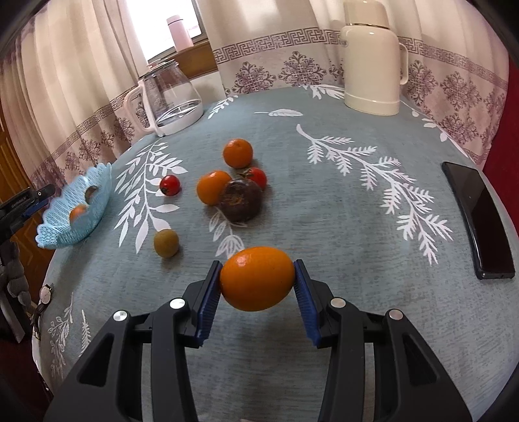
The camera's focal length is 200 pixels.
In a camera frame with z pointing forward, is the z-offset from the orange at [256, 277] to the dark fruit at [240, 198] positive or negative?
A: positive B: negative
A

Suppose scene points in front of the lens get negative z values. Which object's z is the minimum of the two, the orange at [256, 277] or the dark fruit at [240, 198]?
A: the dark fruit B: the orange
A

